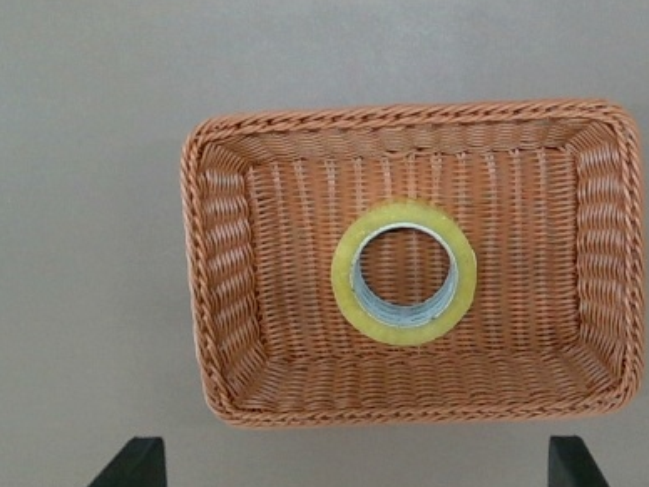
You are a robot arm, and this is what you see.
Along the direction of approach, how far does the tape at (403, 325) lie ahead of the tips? 348mm
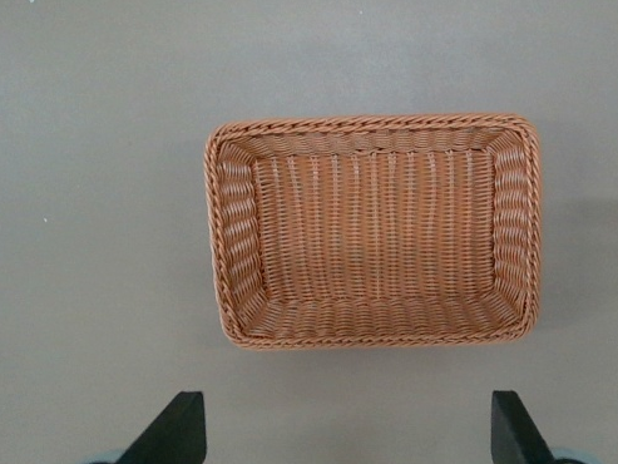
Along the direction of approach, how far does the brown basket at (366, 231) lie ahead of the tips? 403mm
